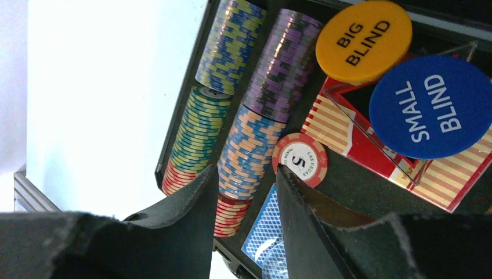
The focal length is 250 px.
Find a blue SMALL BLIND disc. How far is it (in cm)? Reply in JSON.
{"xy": [431, 107], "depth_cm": 11.4}
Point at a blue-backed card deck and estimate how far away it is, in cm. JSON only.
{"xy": [270, 233], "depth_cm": 18.1}
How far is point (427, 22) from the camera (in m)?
0.126
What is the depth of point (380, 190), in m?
0.148
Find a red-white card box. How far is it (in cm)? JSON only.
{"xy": [343, 124], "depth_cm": 14.9}
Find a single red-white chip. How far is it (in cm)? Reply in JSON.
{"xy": [300, 160], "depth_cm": 16.9}
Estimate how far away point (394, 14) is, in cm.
12.8
